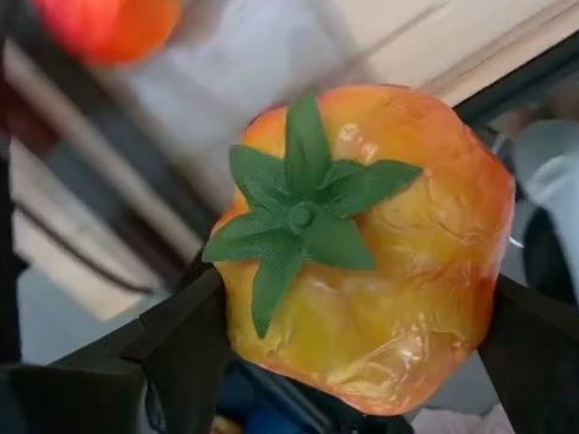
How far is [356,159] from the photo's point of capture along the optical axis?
0.272 ft

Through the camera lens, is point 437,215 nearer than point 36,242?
Yes

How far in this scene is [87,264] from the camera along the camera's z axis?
0.359 metres

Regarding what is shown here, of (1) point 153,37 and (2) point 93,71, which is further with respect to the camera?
(2) point 93,71

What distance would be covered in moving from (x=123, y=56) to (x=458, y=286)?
20.1 centimetres

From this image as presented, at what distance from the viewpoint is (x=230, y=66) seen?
0.851ft

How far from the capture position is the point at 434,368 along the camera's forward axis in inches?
3.16

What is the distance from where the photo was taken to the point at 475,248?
0.261 feet

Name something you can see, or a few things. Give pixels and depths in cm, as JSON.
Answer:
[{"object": "tomato", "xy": [361, 242], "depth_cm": 7.7}]

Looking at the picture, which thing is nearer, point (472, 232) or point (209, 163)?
point (472, 232)

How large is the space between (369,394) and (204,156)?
0.243m

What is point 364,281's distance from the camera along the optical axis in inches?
3.14

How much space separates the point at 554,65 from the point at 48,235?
0.401 meters

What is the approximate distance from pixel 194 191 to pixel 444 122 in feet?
0.831

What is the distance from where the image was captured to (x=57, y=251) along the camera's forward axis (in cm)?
36.9

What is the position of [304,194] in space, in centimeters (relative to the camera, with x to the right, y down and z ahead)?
(0.3, -0.5, 8.2)

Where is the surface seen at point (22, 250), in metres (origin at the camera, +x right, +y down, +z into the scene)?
(-0.243, 0.030, 0.370)

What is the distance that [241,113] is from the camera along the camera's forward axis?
0.274m
